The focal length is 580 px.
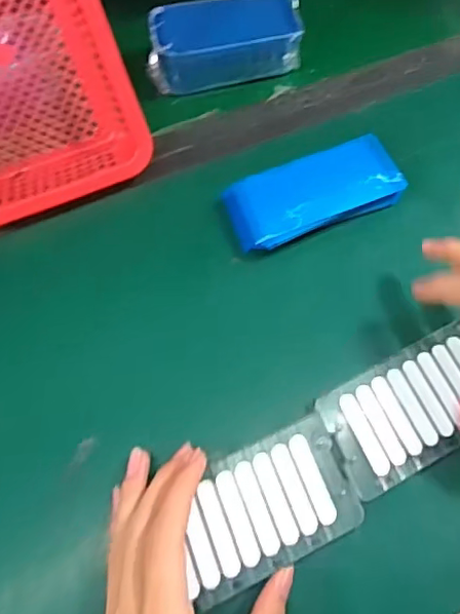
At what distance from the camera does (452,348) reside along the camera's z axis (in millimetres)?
380

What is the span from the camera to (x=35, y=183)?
44.9cm

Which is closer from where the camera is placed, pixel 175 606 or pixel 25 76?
pixel 175 606

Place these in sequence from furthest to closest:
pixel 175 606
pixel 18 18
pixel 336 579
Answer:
pixel 18 18, pixel 336 579, pixel 175 606

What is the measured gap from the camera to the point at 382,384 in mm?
379

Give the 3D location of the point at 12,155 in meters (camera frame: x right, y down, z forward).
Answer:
(-0.167, -0.120, 0.462)

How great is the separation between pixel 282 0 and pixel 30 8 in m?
0.202

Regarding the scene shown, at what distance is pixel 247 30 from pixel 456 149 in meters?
0.203

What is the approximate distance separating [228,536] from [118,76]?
306mm

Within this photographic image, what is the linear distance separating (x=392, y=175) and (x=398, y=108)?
0.096 m

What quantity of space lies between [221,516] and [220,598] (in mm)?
38

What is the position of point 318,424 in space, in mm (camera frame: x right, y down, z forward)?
(57, 71, 378)

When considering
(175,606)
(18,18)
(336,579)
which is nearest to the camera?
(175,606)

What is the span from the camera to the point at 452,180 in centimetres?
44.1

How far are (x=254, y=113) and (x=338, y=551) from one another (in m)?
0.327

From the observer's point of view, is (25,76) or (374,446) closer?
(374,446)

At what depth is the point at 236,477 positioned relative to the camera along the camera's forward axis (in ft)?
1.209

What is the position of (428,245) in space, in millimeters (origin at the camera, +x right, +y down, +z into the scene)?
(131, -40, 368)

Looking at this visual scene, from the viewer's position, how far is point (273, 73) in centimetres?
48.3

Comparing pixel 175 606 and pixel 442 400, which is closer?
pixel 175 606

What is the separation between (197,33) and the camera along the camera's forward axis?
0.452m

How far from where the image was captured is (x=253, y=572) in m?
0.354

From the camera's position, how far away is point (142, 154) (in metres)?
0.431
